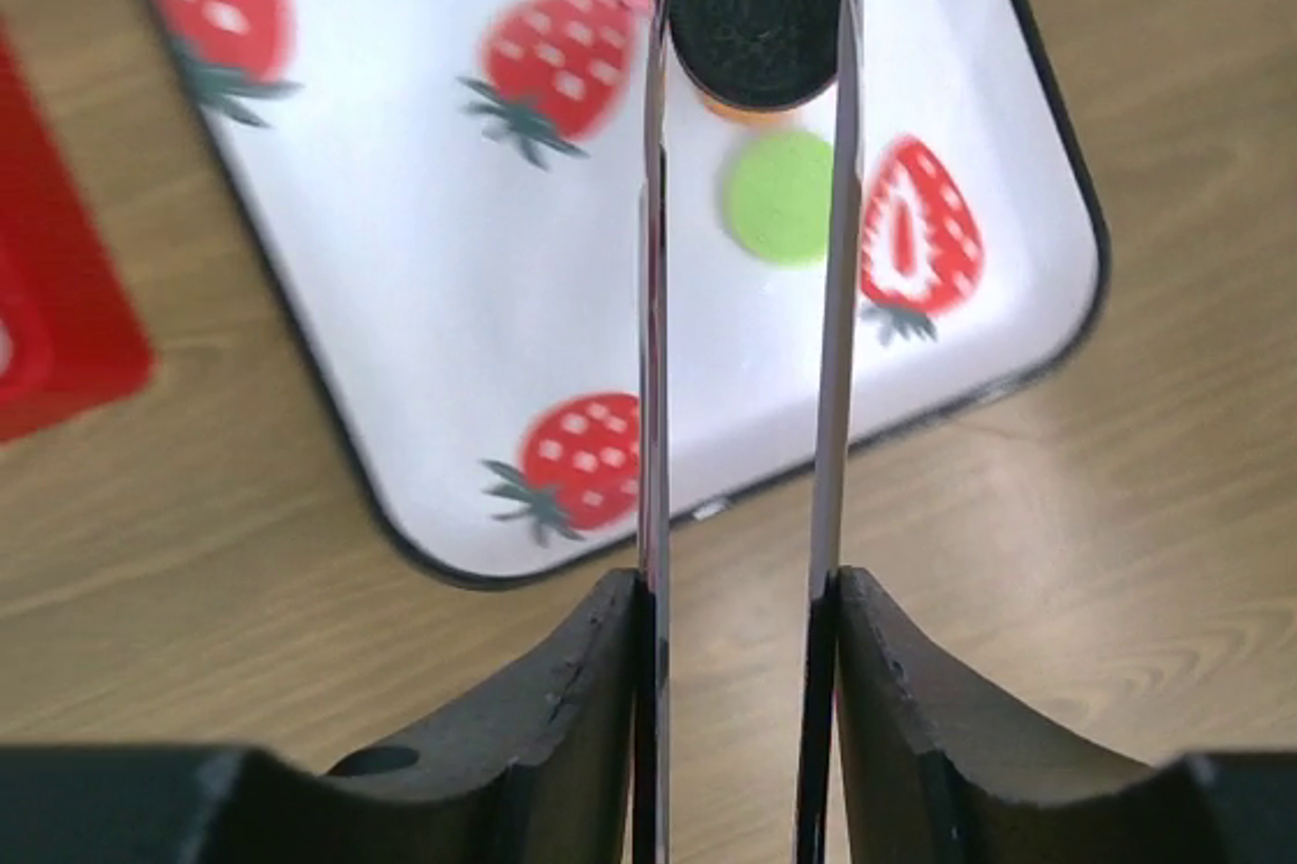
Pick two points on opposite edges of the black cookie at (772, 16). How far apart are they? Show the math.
Real span ~ 2.9 cm
Opposite edges: (670, 16), (839, 16)
Apparent span = 839 - 670 = 169 px
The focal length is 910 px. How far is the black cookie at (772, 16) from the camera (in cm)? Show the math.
Depth = focal length * real span / apparent span = 910 * 2.9 / 169 = 15.6 cm
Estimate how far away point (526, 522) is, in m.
0.31
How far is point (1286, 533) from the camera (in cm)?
34.2
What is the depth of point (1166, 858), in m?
0.04
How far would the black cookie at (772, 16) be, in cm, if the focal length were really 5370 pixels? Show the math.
Depth = focal length * real span / apparent span = 5370 * 2.9 / 169 = 92.1 cm
